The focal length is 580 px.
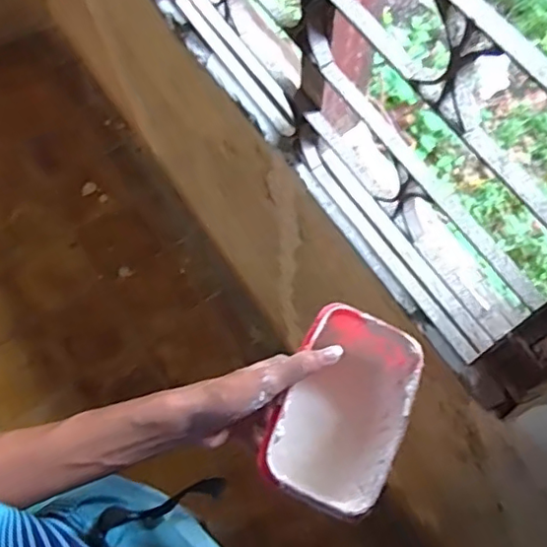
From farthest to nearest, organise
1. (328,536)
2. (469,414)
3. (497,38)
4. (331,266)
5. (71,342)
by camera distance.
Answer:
(71,342)
(328,536)
(331,266)
(469,414)
(497,38)

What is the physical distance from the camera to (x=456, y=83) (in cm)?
45.2

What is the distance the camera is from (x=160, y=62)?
187.5 centimetres

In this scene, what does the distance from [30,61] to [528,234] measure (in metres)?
1.66

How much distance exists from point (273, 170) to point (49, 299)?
1.00 meters

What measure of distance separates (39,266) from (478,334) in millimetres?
1336

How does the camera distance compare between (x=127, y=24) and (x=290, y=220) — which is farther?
(x=127, y=24)

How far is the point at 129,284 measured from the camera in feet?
5.47

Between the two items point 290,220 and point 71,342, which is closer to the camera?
point 290,220

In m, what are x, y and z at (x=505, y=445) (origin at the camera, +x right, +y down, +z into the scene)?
(0.281, 0.209, 0.706)

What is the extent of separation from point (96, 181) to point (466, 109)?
148.8 cm

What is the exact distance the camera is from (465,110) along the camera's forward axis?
0.47 m

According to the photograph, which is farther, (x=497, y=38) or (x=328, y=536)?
(x=328, y=536)

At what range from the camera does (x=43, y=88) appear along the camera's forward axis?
1900mm

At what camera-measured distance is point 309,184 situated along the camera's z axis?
2.701 ft

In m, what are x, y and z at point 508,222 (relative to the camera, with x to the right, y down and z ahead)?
(0.709, -0.155, 1.758)

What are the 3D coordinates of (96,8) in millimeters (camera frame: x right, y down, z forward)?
(-534, -798, 1753)

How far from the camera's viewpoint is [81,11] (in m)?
1.80

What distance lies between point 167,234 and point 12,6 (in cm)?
82.0

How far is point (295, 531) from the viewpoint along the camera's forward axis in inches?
56.87

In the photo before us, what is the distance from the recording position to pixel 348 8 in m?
0.54

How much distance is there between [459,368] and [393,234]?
0.20 metres

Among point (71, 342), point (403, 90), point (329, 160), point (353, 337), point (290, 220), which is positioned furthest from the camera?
point (403, 90)
